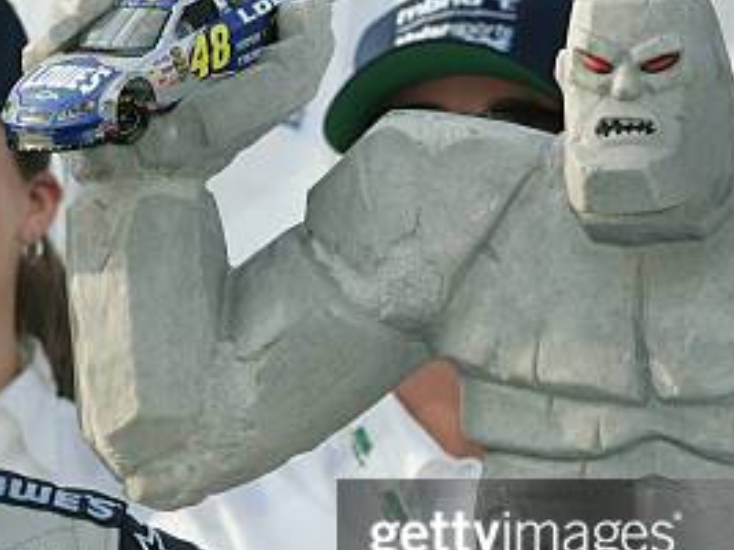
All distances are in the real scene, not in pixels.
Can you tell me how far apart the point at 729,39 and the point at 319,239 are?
436cm

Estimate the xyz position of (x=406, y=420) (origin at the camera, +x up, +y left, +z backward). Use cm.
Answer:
(-21, -6, -985)

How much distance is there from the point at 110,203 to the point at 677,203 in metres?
0.53

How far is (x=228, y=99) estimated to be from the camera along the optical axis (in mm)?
6303

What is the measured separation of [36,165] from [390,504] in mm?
3225

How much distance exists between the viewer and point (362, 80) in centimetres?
966

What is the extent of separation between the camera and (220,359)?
638 cm

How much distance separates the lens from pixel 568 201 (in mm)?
6360

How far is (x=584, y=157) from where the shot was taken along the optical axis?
6.21m

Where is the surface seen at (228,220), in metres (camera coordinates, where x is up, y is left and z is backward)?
(0.08, 0.21, -10.58)

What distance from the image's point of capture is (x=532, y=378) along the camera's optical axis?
6.34m

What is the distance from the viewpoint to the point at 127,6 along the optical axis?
614cm

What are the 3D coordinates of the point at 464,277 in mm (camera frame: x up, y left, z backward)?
(-3, -91, -6423)

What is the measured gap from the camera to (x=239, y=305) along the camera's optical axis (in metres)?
6.45

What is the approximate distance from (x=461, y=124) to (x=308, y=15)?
0.19 metres

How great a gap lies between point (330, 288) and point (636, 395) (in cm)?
33

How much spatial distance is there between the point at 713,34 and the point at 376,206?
36 cm

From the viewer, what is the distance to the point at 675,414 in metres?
6.30
